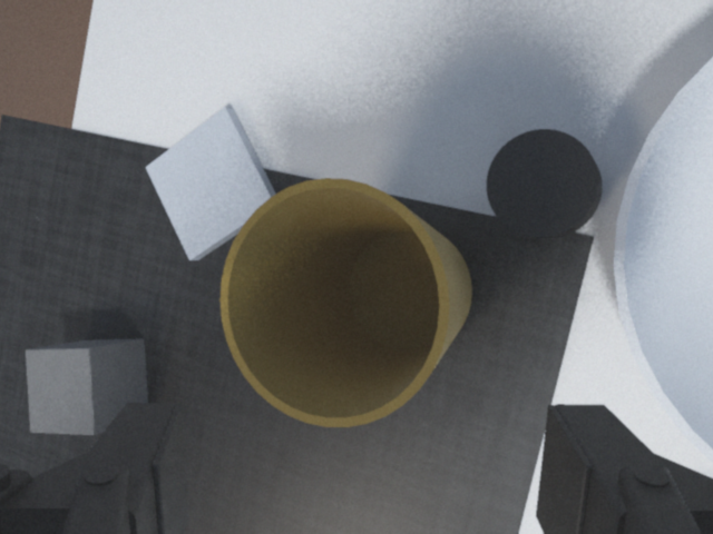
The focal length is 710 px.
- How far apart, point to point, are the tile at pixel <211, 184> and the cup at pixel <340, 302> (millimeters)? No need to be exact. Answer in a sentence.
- Measured in 3D, the distance from the tile at pixel <211, 184> to the cup at pixel <340, 302> is 86 mm.
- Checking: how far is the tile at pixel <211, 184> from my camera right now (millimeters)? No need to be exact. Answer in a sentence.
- The camera sees the tile at pixel <211, 184> at a depth of 328 mm.
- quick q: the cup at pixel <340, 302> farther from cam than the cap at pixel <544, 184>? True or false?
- true
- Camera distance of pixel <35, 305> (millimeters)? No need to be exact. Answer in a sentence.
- From the viewpoint of this photo, pixel <35, 305> is 380 mm away.
